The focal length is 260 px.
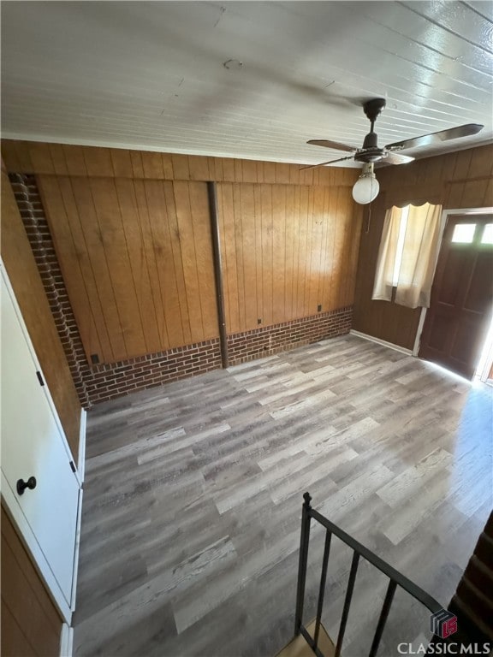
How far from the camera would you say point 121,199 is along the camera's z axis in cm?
275

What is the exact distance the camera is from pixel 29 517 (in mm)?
1183

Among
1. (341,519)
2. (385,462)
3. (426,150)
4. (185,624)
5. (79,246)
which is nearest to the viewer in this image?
(185,624)

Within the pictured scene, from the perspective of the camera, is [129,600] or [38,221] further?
[38,221]

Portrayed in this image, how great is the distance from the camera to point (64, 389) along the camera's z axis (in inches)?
92.9

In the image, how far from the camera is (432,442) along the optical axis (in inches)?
96.0

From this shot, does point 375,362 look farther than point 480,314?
Yes

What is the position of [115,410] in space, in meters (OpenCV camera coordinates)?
(-1.54, 0.96, 3.03)

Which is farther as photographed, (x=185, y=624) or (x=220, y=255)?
(x=220, y=255)

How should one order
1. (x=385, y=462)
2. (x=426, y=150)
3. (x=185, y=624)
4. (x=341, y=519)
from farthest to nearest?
1. (x=426, y=150)
2. (x=385, y=462)
3. (x=341, y=519)
4. (x=185, y=624)

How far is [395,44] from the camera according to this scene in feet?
4.05

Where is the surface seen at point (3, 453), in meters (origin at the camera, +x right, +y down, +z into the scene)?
(-1.00, 0.52, 1.06)

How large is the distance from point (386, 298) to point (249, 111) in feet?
11.1

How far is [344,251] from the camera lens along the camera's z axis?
4367mm

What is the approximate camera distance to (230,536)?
1.75 metres

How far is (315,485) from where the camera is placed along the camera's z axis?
2.07m

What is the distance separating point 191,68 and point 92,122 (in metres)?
1.14

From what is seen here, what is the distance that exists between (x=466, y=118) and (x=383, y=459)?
10.1ft

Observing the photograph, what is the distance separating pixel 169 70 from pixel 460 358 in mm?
4254

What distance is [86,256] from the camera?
2.73 meters

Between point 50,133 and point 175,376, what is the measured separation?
9.19ft

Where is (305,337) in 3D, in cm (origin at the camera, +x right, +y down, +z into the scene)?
(103, 16, 451)

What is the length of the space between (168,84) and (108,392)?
3.04 meters
